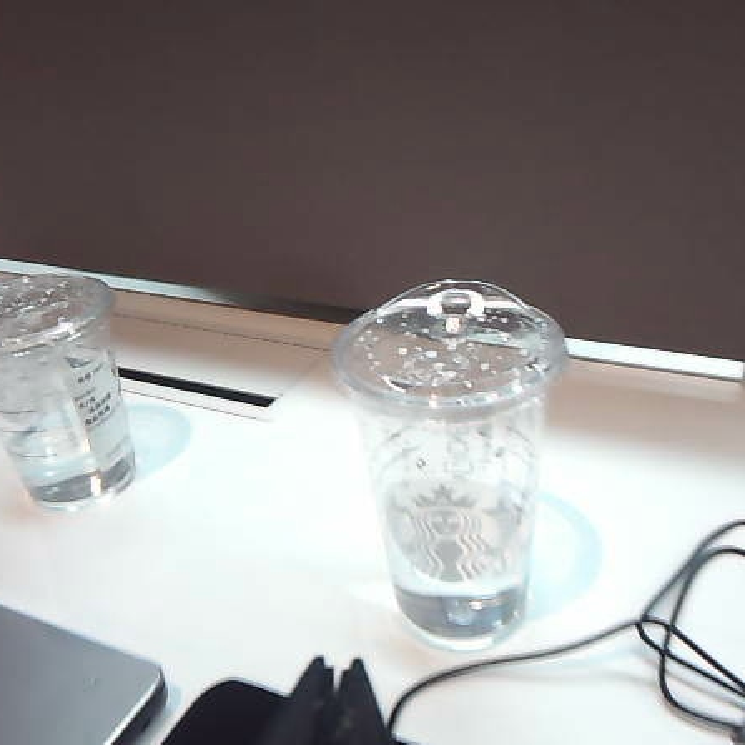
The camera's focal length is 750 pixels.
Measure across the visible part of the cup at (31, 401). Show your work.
Real size ≈ 13.9 cm
Opposite edges: (15, 277), (46, 506)
Size in the image = √((46 − 15)² + (506 − 277)²) = 231 px
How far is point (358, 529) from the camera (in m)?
0.431
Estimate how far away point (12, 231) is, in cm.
76.2
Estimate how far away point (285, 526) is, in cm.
43.8
